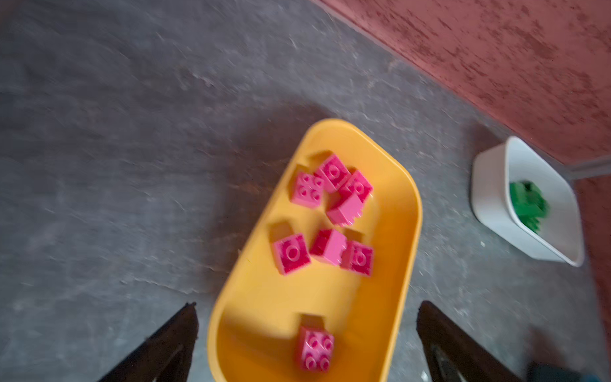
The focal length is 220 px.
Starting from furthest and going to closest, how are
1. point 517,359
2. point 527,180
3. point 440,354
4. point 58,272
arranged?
point 527,180
point 517,359
point 58,272
point 440,354

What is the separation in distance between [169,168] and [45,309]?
13.0 cm

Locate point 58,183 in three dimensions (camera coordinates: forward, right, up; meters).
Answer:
(0.187, -0.204, 0.006)

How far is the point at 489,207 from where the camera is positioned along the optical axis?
378 millimetres

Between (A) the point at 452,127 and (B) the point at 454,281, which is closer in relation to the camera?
(B) the point at 454,281

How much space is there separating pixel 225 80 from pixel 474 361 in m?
0.298

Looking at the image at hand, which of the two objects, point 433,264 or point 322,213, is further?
point 433,264

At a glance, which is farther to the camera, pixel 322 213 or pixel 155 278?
pixel 322 213

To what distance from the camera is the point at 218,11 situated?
280 millimetres

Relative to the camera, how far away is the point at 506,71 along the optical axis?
433mm

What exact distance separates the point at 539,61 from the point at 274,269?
0.579m

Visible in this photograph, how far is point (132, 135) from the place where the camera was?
0.215m

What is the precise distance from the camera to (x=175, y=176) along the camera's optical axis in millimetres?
222

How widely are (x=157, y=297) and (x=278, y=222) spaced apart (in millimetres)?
124

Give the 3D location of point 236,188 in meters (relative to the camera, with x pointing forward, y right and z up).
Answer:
(0.243, -0.075, 0.002)

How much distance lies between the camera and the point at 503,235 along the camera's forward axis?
1.340 ft

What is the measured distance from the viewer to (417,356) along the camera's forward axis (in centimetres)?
29.9

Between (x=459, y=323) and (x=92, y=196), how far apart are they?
0.483m

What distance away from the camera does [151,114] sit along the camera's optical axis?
22.5cm

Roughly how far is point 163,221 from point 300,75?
240mm

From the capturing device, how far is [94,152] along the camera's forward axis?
0.658ft

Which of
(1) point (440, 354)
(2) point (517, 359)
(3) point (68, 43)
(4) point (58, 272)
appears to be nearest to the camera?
(1) point (440, 354)

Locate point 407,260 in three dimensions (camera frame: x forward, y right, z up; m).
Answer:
(0.240, 0.110, -0.069)
